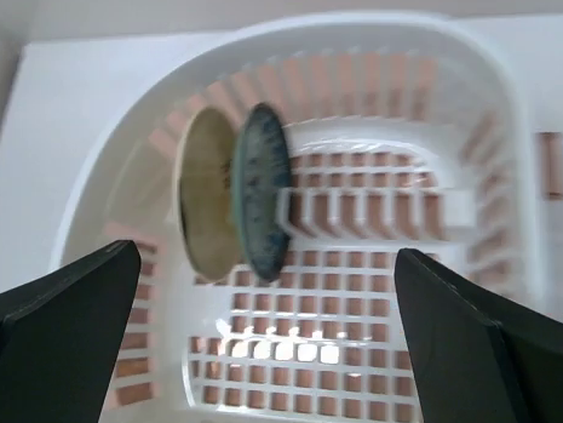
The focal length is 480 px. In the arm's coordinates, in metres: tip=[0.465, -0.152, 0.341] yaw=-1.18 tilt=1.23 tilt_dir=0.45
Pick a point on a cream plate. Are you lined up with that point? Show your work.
Cream plate: at (205, 196)
Going straight down, the gripper lands at: (332, 330)
Offset right in the image ≈ -0.092 m
Offset up in the image ≈ 0.096 m
Image right, in the arm's axes = (cos(yaw), sin(yaw)) = (cos(-1.18), sin(-1.18)) = (0.381, -0.925)
Image up, in the arm's axes = (-sin(yaw), cos(yaw)) = (0.925, 0.381)
Move = offset right × image right + offset up × image up = -0.092 × (0.381, -0.925) + 0.096 × (0.925, 0.381) = (0.054, 0.122) m
Target = tip + move = (0.465, -0.152) + (0.054, 0.122) = (0.519, -0.030) m
Distance to move = √(0.054² + 0.122²) = 0.133 m
Lined up (within 0.02 m)? 0.133 ≥ 0.02, so no
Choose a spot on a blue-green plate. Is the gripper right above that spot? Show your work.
Blue-green plate: at (259, 190)
Going straight down, the gripper lands at: (332, 330)
Offset right in the image ≈ -0.053 m
Offset up in the image ≈ 0.107 m
Image right, in the arm's axes = (cos(yaw), sin(yaw)) = (cos(-1.18), sin(-1.18)) = (0.381, -0.925)
Image up, in the arm's axes = (-sin(yaw), cos(yaw)) = (0.925, 0.381)
Move = offset right × image right + offset up × image up = -0.053 × (0.381, -0.925) + 0.107 × (0.925, 0.381) = (0.079, 0.090) m
Target = tip + move = (0.465, -0.152) + (0.079, 0.090) = (0.544, -0.062) m
Distance to move = √(0.079² + 0.090²) = 0.120 m
Lined up (within 0.02 m)? 0.120 ≥ 0.02, so no
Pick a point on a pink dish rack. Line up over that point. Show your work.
Pink dish rack: at (380, 24)
Going straight down, the gripper lands at: (332, 330)
Offset right in the image ≈ 0.051 m
Offset up in the image ≈ 0.201 m
Image right, in the arm's axes = (cos(yaw), sin(yaw)) = (cos(-1.18), sin(-1.18)) = (0.381, -0.925)
Image up, in the arm's axes = (-sin(yaw), cos(yaw)) = (0.925, 0.381)
Move = offset right × image right + offset up × image up = 0.051 × (0.381, -0.925) + 0.201 × (0.925, 0.381) = (0.205, 0.029) m
Target = tip + move = (0.465, -0.152) + (0.205, 0.029) = (0.670, -0.123) m
Distance to move = √(0.205² + 0.029²) = 0.207 m
Lined up to begin with (within 0.02 m)? 0.207 ≥ 0.02, so no
